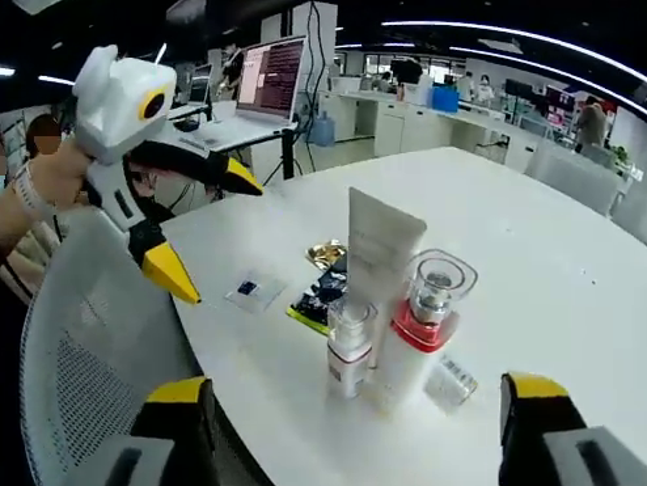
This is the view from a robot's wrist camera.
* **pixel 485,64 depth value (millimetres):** 4054
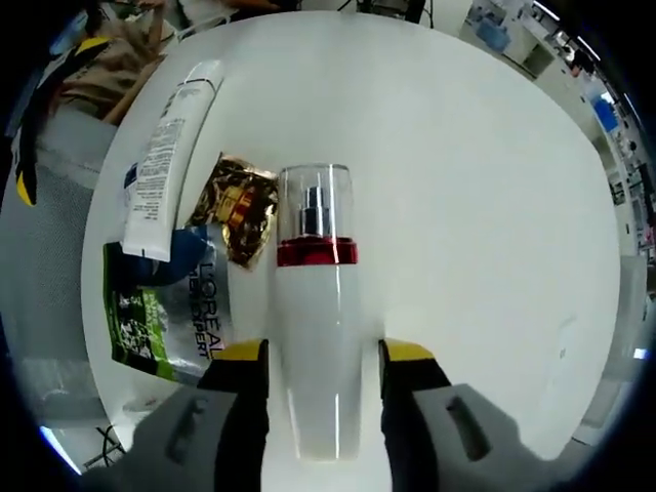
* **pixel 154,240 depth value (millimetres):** 118
